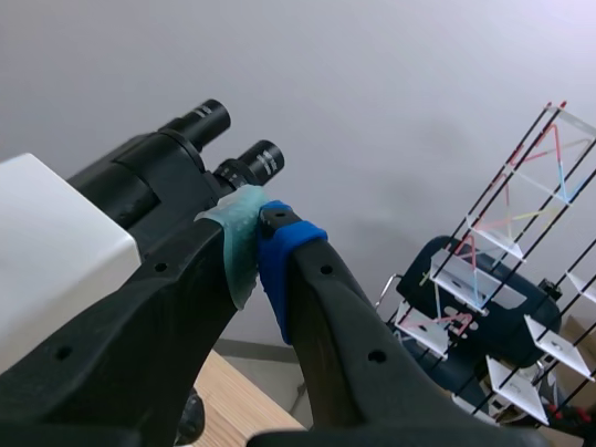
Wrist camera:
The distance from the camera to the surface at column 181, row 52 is 1.13 m.
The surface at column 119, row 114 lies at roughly 1.18 m from the camera.
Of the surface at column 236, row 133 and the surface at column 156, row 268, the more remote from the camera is the surface at column 236, row 133.
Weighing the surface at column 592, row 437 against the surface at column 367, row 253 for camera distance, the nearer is the surface at column 367, row 253.
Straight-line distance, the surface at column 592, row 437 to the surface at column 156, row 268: 2.47 m.
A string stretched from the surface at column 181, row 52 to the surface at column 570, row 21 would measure 1.12 m.
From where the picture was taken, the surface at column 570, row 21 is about 1.24 m away.
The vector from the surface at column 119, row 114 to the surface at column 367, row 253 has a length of 0.97 m.
